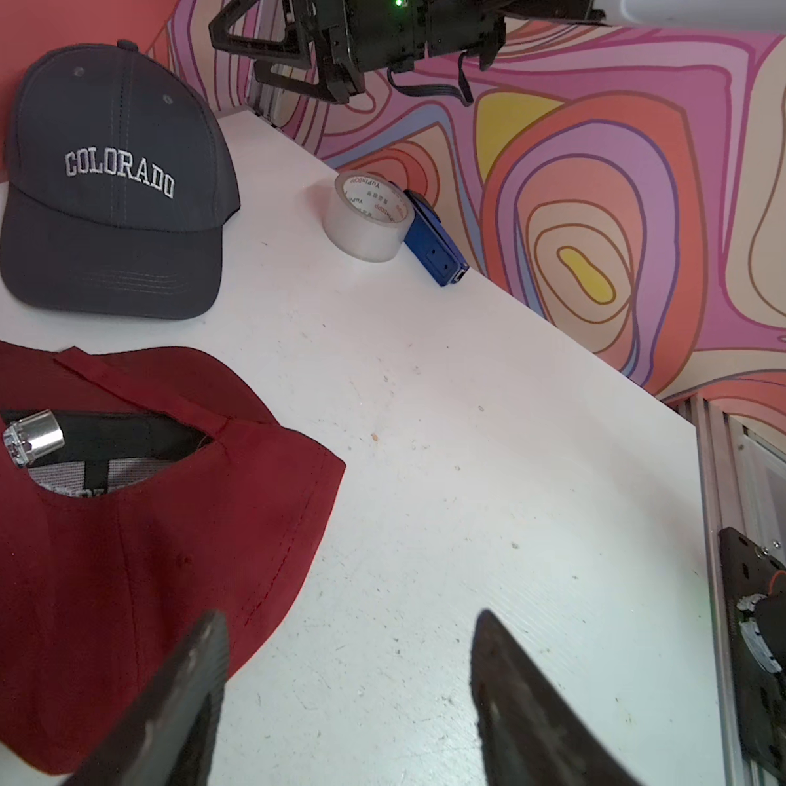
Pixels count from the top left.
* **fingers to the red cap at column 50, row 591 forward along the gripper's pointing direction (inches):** 2.7
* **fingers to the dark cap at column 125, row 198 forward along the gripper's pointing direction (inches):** 13.3
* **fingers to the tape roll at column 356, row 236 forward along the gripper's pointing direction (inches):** 17.2
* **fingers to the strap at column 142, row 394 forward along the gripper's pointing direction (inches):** 6.9
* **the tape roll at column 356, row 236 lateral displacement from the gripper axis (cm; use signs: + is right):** +1.5
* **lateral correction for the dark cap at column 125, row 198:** left
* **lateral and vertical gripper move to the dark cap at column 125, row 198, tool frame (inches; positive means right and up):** [-7.3, +2.1]
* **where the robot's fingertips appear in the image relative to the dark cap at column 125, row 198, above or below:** below
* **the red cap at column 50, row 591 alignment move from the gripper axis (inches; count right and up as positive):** [-4.9, -2.7]
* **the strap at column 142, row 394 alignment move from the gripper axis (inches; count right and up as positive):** [-4.8, -1.5]
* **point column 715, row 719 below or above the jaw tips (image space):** below
